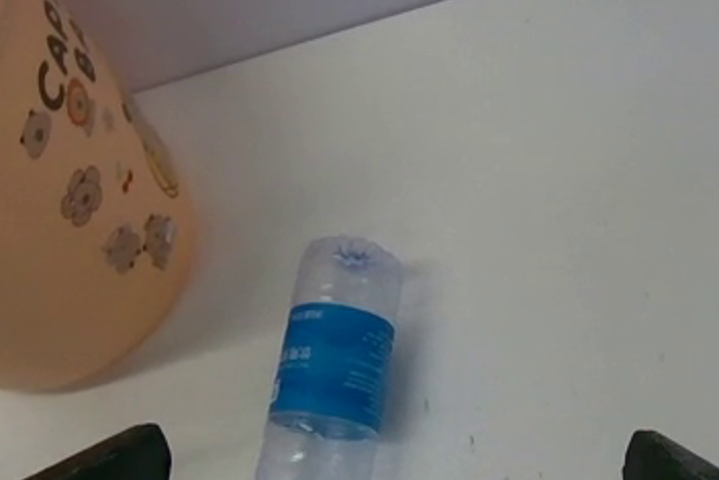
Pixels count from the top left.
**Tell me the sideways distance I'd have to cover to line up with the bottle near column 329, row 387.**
The lateral offset of the bottle near column 329, row 387 from the gripper fingertips is 44 mm left.

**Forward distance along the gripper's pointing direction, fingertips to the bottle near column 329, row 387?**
For the fingertips to be even with the bottle near column 329, row 387, the arm must advance 175 mm.

